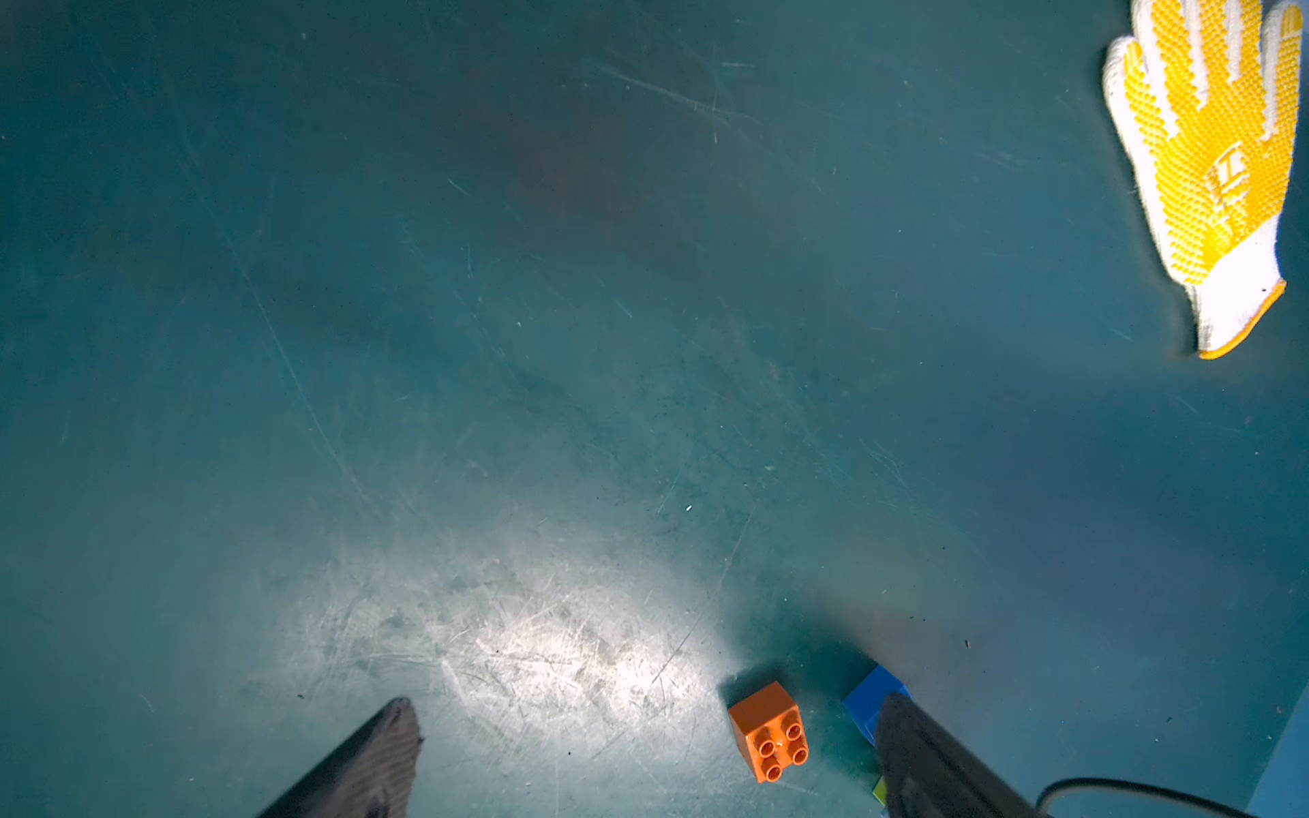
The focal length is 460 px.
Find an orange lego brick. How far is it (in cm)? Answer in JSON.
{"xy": [770, 739], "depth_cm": 22.9}
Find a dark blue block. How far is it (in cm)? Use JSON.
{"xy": [866, 700], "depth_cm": 26.0}
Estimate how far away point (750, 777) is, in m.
0.26
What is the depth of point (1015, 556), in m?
0.29
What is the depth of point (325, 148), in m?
0.15
